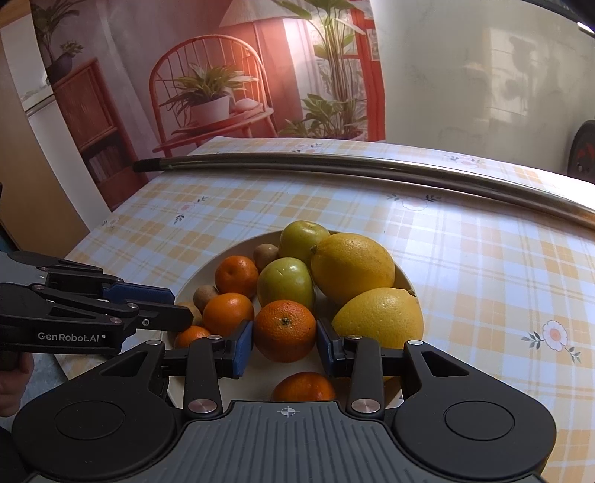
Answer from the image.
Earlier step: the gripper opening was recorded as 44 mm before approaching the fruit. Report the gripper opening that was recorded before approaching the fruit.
The recorded gripper opening was 44 mm.

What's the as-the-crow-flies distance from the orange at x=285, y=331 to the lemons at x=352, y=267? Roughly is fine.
I get 7 cm.

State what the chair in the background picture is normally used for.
Sitting on.

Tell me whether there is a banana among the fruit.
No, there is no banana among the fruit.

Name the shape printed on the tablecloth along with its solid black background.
The tablecloth isn't black; it has a pale yellow and white plaid pattern with printed flowers.

